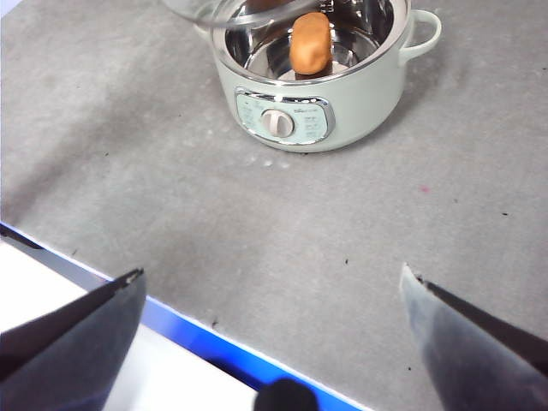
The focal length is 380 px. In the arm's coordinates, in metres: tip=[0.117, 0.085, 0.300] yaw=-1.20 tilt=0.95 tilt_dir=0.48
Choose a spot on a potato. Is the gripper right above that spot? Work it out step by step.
Potato: at (312, 42)
Spot straight below the gripper: (319, 391)
Gap right in the image ≈ 0.014 m
Gap up in the image ≈ 0.380 m
Image right, in the arm's axes = (cos(yaw), sin(yaw)) = (cos(-1.20), sin(-1.20)) = (0.362, -0.932)
Image up, in the arm's axes = (-sin(yaw), cos(yaw)) = (0.932, 0.362)
Move = gap right · image right + gap up · image up = 0.014 · (0.362, -0.932) + 0.380 · (0.932, 0.362) = (0.359, 0.125) m
Goal = tip + move = (0.117, 0.085) + (0.359, 0.125) = (0.476, 0.210) m
Length of the move = √(0.359² + 0.125²) = 0.380 m
Lined up (within 0.02 m)? 0.380 ≥ 0.02, so no
